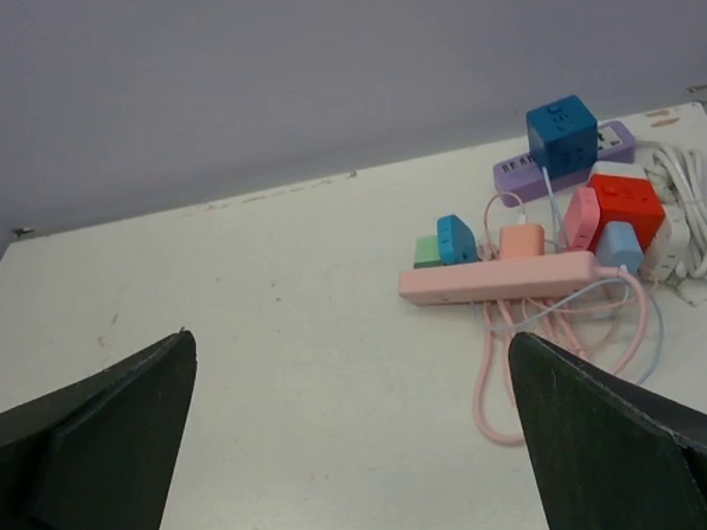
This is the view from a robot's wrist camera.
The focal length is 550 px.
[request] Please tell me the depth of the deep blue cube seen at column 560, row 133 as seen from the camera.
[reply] 58.1 centimetres
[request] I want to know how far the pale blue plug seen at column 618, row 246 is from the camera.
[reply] 48.5 centimetres
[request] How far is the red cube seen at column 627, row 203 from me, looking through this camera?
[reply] 50.4 centimetres
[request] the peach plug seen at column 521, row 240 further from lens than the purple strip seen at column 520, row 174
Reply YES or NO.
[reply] NO
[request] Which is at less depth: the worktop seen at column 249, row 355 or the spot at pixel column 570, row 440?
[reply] The spot at pixel column 570, row 440
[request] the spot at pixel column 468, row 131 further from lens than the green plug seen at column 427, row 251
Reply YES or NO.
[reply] YES
